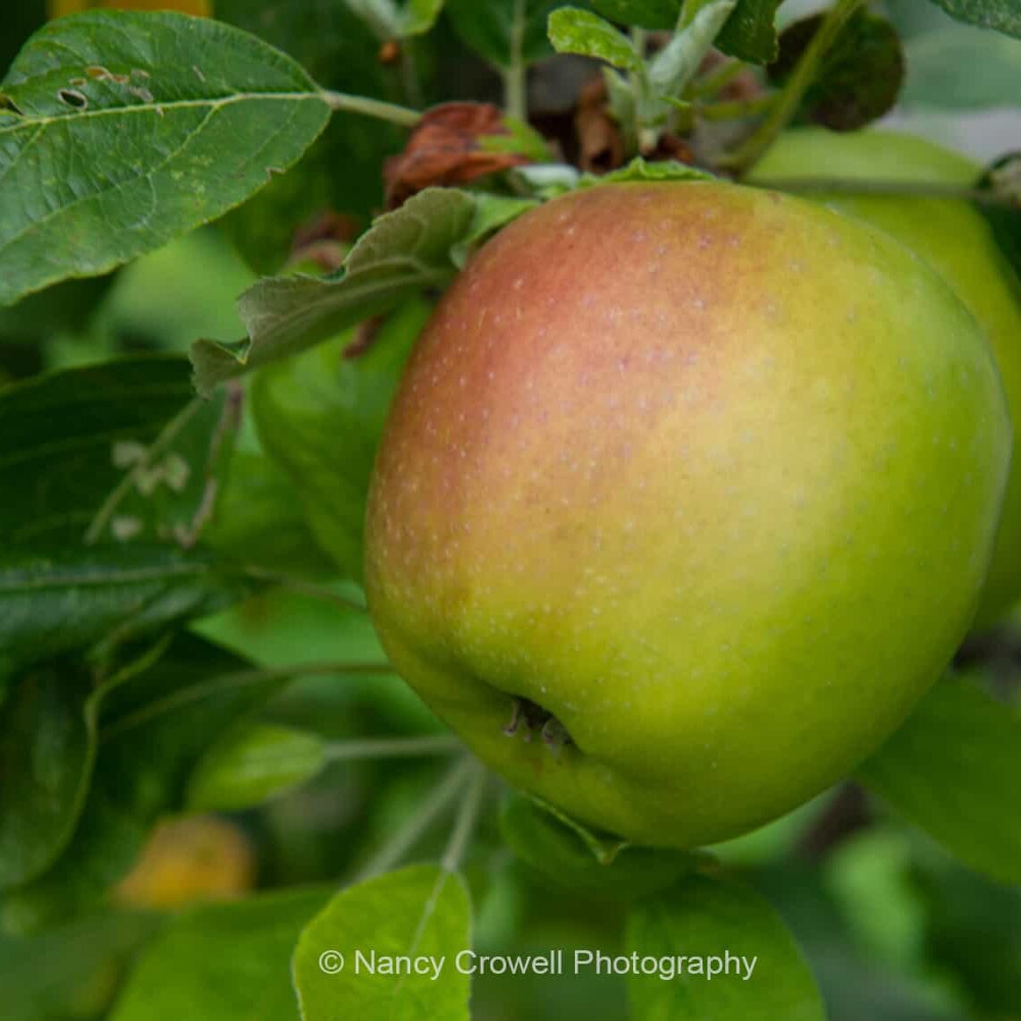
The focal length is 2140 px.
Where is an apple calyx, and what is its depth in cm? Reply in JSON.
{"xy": [535, 721], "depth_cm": 24.3}
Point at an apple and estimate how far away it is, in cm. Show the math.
Pixel: (687, 503)
Endpoints: (513, 784), (850, 223)
Span in pixels = sqrt((850 - 513)**2 + (784 - 223)**2) = 654 px
Actual span ~ 6.9 cm
Depth = focal length * actual span / span in pixels = 2140 * 6.9 / 654 = 22.6 cm
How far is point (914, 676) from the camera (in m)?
0.23
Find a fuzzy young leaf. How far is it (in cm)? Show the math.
Pixel: (357, 289)
Endpoints: (197, 375), (522, 203)
Span in pixels = sqrt((522 - 197)**2 + (375 - 203)**2) = 368 px
Actual span ~ 4.2 cm
Depth = focal length * actual span / span in pixels = 2140 * 4.2 / 368 = 24.4 cm
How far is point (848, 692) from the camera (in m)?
0.23
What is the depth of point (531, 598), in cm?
22.5
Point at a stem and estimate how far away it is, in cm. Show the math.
Pixel: (238, 683)
Endpoints: (103, 728), (387, 662)
Span in pixels = sqrt((387 - 103)**2 + (728 - 662)**2) = 292 px
Actual span ~ 4.2 cm
Depth = focal length * actual span / span in pixels = 2140 * 4.2 / 292 = 30.8 cm
